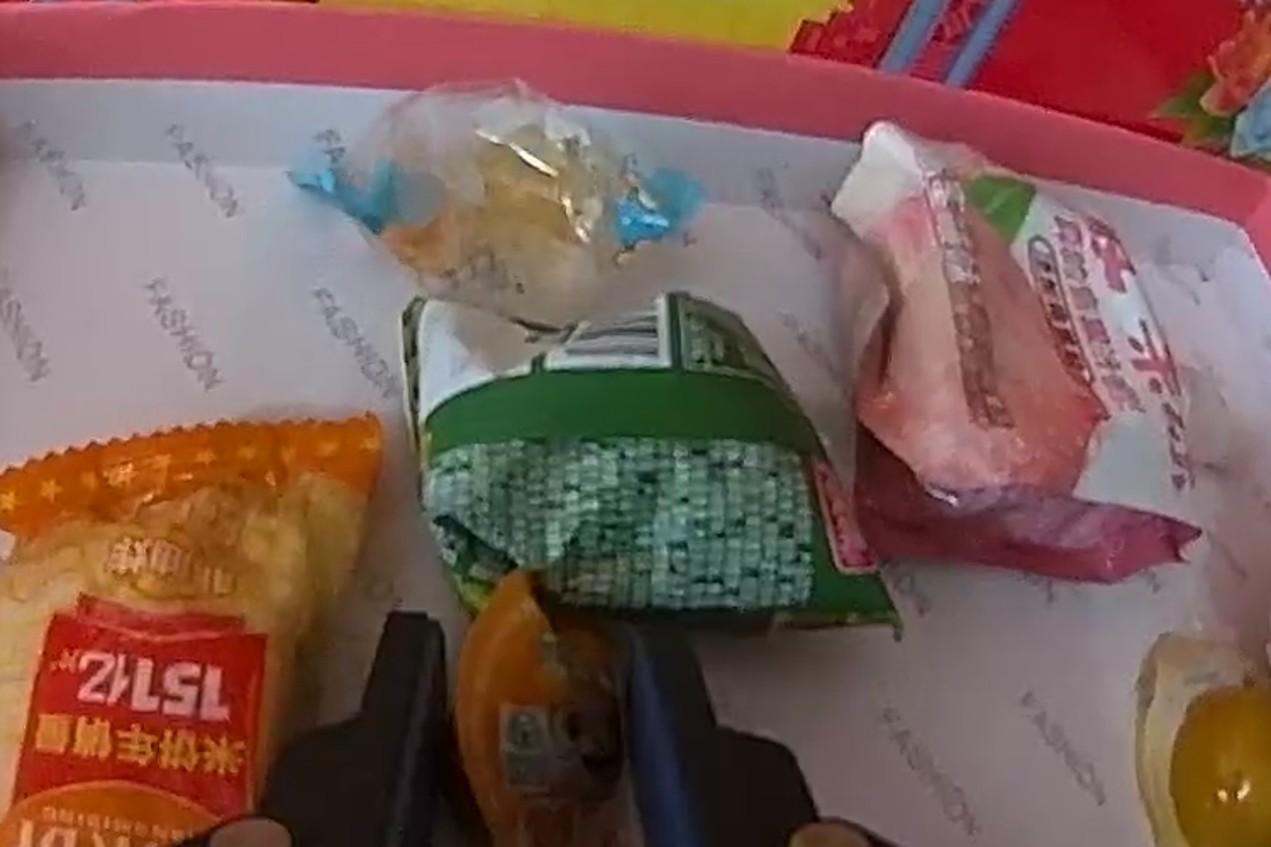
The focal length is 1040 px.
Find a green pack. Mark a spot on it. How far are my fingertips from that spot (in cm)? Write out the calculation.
Where the fingertips would meet: at (524, 649), depth: about 13.1 cm
Green pack: at (639, 458), depth: about 12.2 cm
Forward = object depth - fingertip depth = 12.2 - 13.1 = -0.9 cm
Right of the fingertips: about 1.4 cm
Down from the fingertips: about -2.5 cm
Straight-line distance = sqrt(forward^2 + right^2 + down^2) = sqrt((-0.9)^2 + 1.4^2 + (-2.5)^2) = 3.0 cm
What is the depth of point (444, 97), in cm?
15.9
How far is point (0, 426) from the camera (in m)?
0.14
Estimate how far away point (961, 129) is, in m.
0.18
